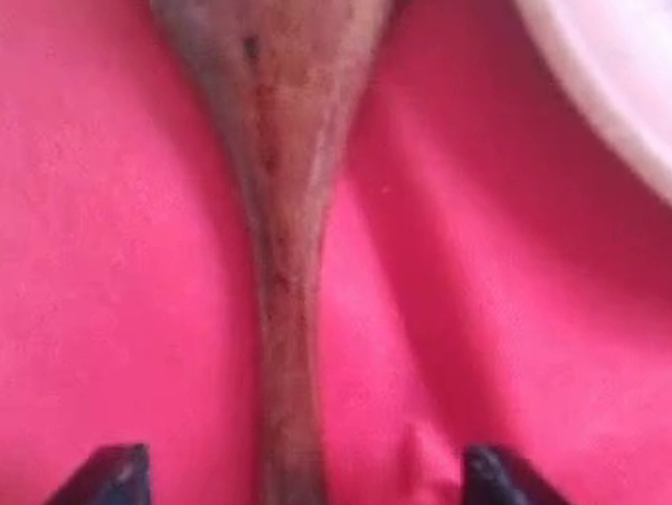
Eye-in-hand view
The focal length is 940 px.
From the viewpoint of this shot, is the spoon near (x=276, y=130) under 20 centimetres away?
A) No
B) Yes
B
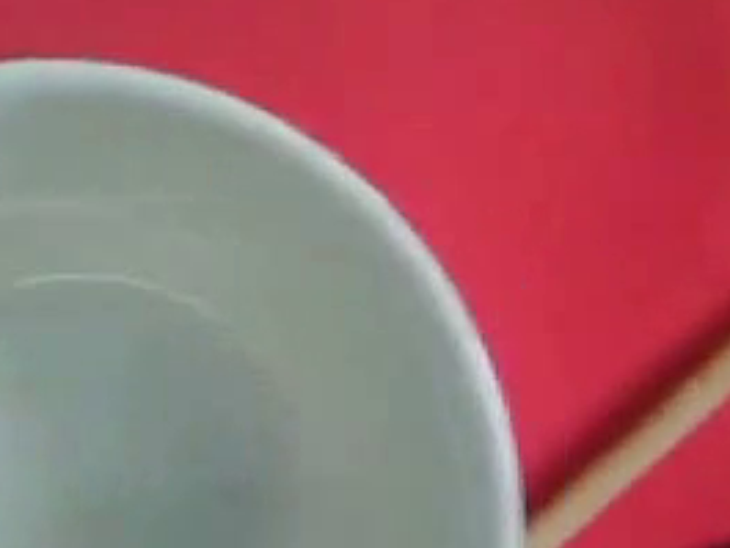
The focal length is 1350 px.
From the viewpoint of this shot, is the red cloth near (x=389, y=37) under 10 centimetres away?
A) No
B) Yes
A
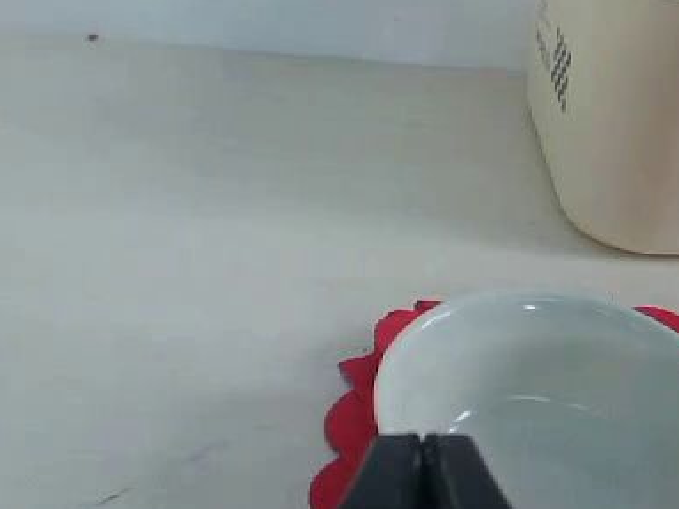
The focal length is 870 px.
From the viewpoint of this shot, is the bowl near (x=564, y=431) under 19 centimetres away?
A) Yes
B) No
B
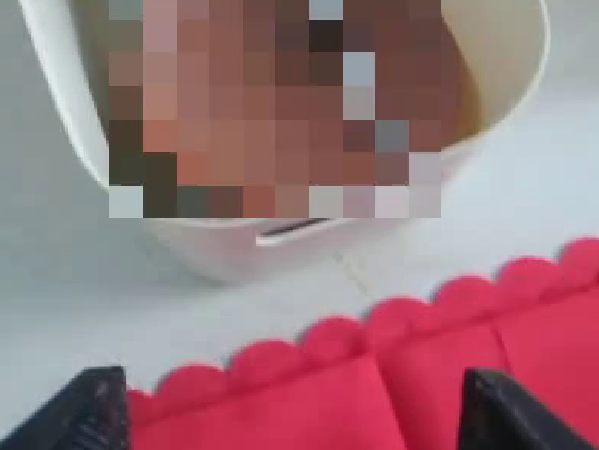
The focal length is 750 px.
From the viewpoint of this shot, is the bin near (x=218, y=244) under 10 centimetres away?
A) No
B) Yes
A
